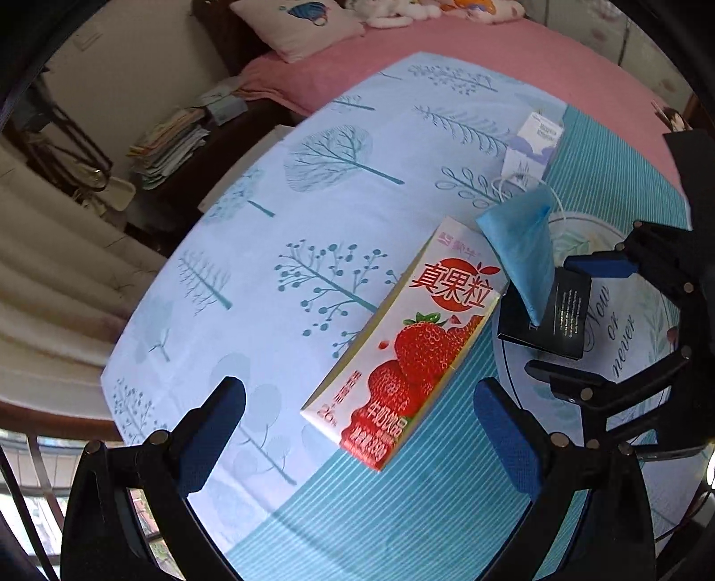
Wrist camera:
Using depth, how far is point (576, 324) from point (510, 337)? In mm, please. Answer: About 58mm apart.
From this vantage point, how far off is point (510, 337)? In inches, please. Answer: It's about 5.8in away.
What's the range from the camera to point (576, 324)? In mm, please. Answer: I'd estimate 143mm.
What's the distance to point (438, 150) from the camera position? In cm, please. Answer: Maybe 21.6cm.
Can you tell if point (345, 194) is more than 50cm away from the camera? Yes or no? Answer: No
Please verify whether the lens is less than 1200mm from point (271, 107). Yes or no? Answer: Yes
